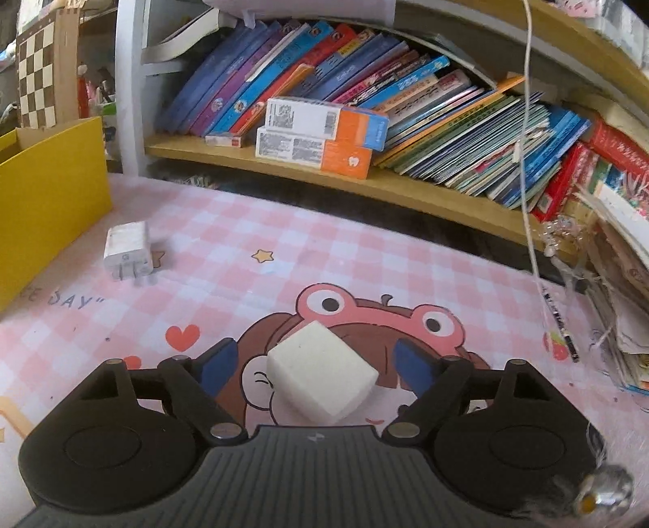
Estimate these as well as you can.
[request] The surface at column 540, row 127 closer than the surface at column 140, row 476? Return a boolean.
[reply] False
[request] The surface at column 83, row 338 and the surface at column 455, row 326: which one is nearer to the camera?
[reply] surface at column 83, row 338
[request] What depth does the camera see the surface at column 296, row 389 at in meters?
[reply] 0.150
[request] Which lies at the greater depth: the surface at column 409, row 206 or the surface at column 162, row 104?
[reply] surface at column 162, row 104
[request] Could you work out the distance between the surface at column 140, row 476 and the surface at column 83, row 338 in meters?
[reply] 0.193
[request] What distance is there between the surface at column 162, row 104 and the surface at column 296, row 389 in meters?
[reply] 0.484
[request] How far is the surface at column 409, row 206 located from the surface at column 455, row 326 in meters?
[reply] 0.166
